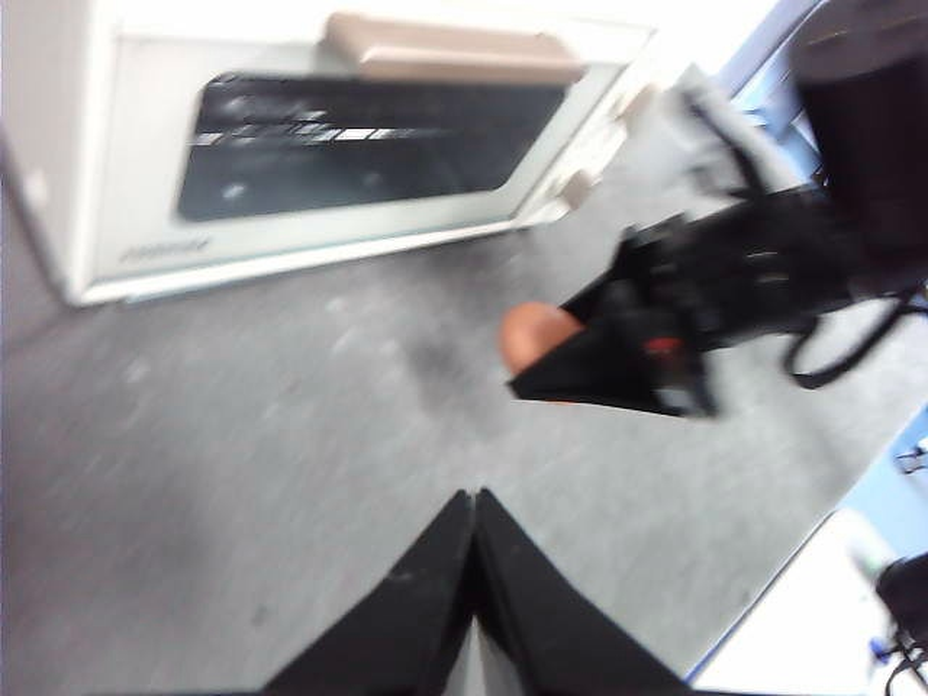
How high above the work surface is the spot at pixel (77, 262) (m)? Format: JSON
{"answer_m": 0.057}

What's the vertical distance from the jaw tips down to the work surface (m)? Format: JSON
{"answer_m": 0.221}

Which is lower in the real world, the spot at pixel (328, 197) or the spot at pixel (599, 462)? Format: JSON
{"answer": "spot at pixel (599, 462)"}

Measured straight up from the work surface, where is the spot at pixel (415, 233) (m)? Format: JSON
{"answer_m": 0.037}

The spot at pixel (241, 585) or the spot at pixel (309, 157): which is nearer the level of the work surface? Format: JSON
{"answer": "spot at pixel (241, 585)"}

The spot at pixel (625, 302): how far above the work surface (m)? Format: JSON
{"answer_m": 0.151}

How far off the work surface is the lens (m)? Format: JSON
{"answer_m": 0.323}

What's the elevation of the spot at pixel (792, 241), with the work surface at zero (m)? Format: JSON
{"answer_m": 0.213}

